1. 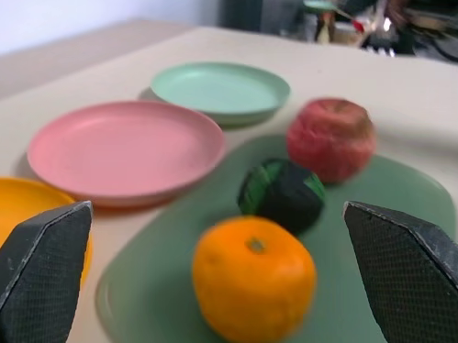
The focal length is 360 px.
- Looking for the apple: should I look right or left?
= right
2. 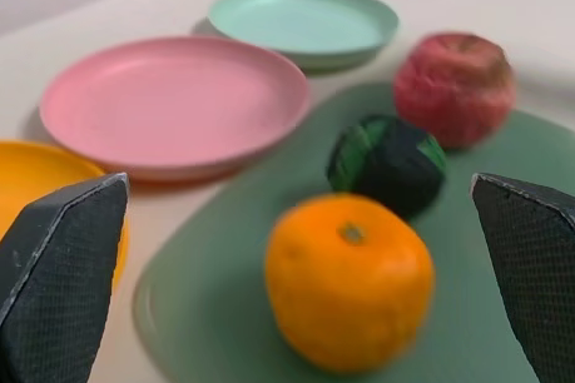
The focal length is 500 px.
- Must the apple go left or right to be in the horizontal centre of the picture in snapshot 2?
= left
